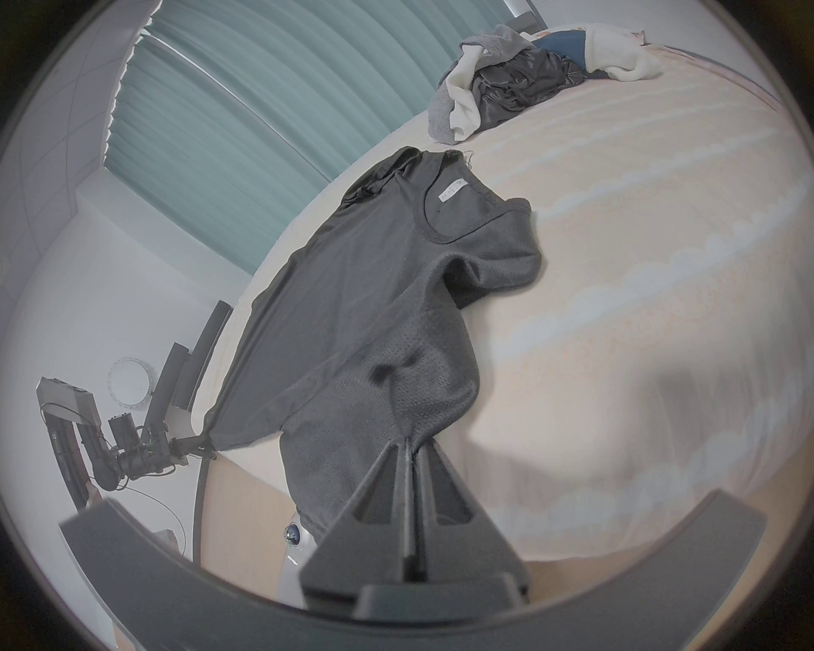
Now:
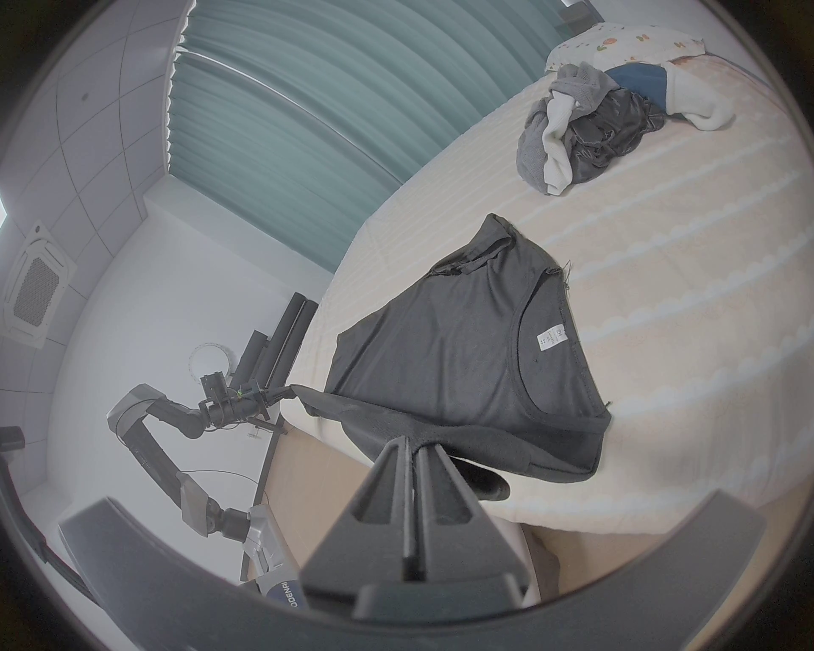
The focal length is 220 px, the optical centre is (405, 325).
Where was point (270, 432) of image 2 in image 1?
[199, 459]
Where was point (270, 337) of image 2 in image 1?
[191, 350]
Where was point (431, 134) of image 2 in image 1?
[362, 132]
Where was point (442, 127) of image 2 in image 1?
[374, 125]
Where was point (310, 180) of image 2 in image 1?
[238, 177]
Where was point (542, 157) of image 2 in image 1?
[449, 104]
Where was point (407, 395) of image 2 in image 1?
[282, 373]
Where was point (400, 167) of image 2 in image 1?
[330, 165]
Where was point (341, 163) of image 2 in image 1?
[271, 159]
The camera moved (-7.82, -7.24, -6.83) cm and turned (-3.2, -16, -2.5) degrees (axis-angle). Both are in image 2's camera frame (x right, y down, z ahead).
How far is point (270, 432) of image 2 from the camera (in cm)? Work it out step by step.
In image 1: (199, 459)
Lens distortion: too large to triangulate
Depth by eye ≈ 218.5 cm
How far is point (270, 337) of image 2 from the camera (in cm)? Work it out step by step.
In image 1: (191, 350)
Lens distortion: too large to triangulate
Depth by eye ≈ 233.2 cm
